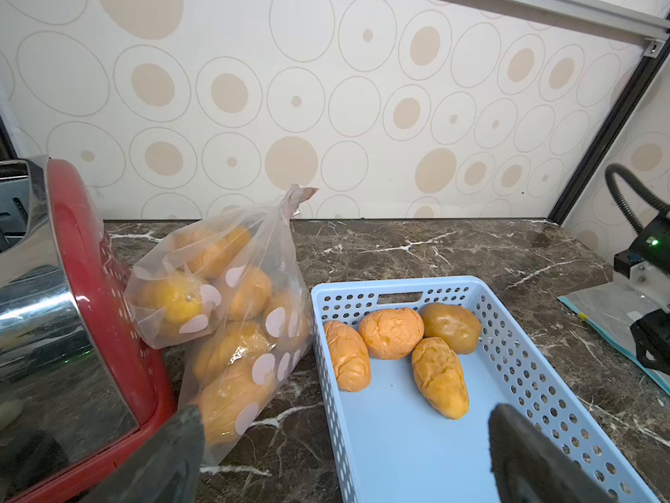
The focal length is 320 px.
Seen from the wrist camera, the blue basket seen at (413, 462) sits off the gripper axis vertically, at 25.2 centimeters down.
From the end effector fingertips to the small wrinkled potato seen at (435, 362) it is 30.9 centimeters.
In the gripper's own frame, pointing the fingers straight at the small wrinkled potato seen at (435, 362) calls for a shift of 10.6 centimeters right and 19.9 centimeters down.
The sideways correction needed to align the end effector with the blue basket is 7.1 centimeters right.
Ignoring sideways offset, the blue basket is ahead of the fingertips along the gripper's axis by 13.5 centimeters.
